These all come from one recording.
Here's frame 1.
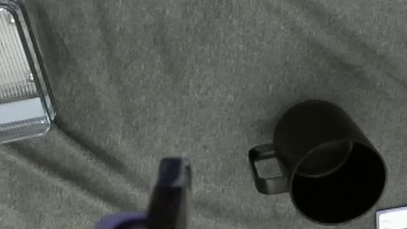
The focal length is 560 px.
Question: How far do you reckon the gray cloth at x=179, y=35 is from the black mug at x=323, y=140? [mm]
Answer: 159 mm

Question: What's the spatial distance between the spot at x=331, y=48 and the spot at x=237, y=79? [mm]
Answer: 92 mm

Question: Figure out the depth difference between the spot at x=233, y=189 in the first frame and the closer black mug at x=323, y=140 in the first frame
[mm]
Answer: 118 mm

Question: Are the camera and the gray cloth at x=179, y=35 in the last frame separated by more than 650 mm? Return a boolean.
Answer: false

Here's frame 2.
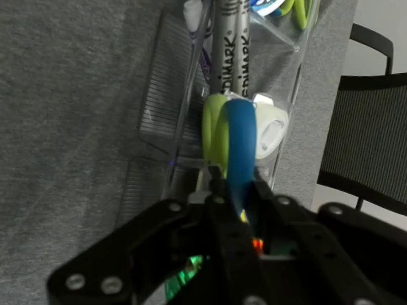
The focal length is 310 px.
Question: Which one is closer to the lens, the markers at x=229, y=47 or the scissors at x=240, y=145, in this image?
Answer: the scissors

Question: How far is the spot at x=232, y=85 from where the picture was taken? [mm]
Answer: 210 mm

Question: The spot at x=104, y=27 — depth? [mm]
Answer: 195 mm

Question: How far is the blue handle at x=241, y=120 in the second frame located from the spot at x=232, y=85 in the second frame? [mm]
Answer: 64 mm

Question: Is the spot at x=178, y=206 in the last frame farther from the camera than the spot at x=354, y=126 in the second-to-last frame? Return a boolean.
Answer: false

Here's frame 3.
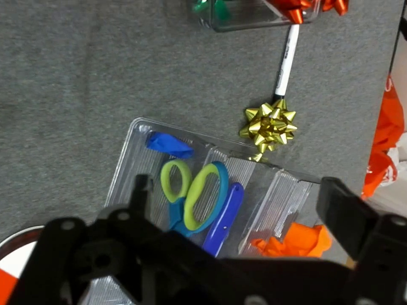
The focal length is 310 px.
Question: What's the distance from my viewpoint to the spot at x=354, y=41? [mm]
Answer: 480 mm

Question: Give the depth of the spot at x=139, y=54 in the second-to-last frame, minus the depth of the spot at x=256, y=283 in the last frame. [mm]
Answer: 141 mm

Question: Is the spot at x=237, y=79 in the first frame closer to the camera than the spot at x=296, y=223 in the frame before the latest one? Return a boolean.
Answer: false

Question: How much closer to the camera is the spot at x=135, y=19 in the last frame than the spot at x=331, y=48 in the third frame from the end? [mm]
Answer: 228 mm

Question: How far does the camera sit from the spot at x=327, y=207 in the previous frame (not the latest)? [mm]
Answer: 126 mm

